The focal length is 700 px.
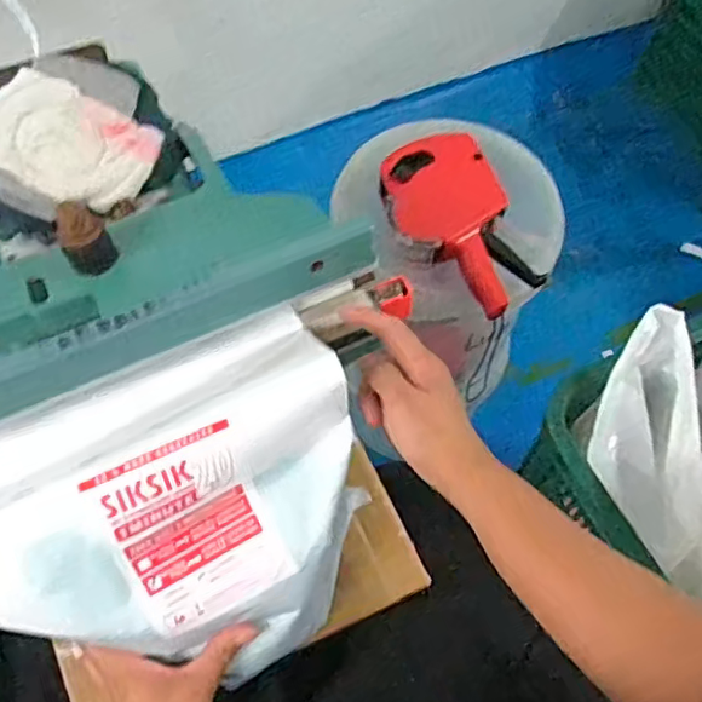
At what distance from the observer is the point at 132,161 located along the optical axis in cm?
53.0

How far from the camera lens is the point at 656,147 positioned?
1.477m

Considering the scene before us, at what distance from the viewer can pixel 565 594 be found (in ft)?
1.367

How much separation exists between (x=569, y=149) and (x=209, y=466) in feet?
4.582

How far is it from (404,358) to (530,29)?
4.040ft

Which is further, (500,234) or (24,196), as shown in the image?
(500,234)

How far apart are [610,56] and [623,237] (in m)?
0.385

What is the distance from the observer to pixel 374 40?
1483mm

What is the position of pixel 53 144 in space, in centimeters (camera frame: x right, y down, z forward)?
(-22.0, -15.3, 51.7)

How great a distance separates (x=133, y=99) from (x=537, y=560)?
0.444 metres

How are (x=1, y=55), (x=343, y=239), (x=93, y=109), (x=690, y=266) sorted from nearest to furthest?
(x=343, y=239) → (x=93, y=109) → (x=1, y=55) → (x=690, y=266)

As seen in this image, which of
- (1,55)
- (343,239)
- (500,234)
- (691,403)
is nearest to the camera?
(343,239)

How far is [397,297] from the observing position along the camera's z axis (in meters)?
0.555

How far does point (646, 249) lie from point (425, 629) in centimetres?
125.3

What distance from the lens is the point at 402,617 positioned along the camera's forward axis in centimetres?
54.2

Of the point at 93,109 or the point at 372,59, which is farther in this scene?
the point at 372,59

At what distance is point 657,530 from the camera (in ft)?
1.904

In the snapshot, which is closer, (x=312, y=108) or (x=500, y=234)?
(x=500, y=234)

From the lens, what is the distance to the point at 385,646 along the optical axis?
52.5cm

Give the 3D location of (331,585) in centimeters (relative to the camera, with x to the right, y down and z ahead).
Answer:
(-1.6, 18.4, 54.9)

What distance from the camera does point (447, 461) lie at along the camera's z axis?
1.479 ft

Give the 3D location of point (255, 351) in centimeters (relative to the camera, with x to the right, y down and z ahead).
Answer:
(-7.3, 0.0, 54.0)

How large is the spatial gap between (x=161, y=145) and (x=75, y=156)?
6.5cm
